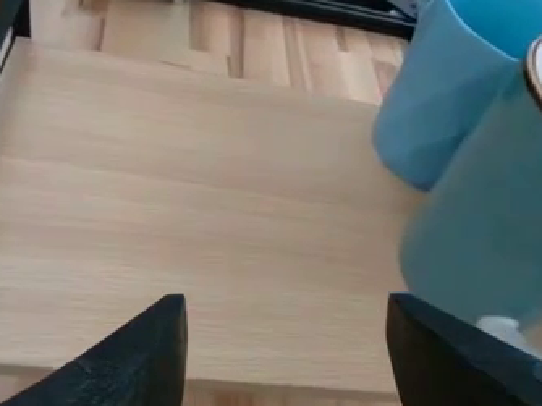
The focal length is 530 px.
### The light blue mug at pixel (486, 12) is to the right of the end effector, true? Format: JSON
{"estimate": true}

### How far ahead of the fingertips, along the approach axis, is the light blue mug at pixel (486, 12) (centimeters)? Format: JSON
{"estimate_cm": 21.2}

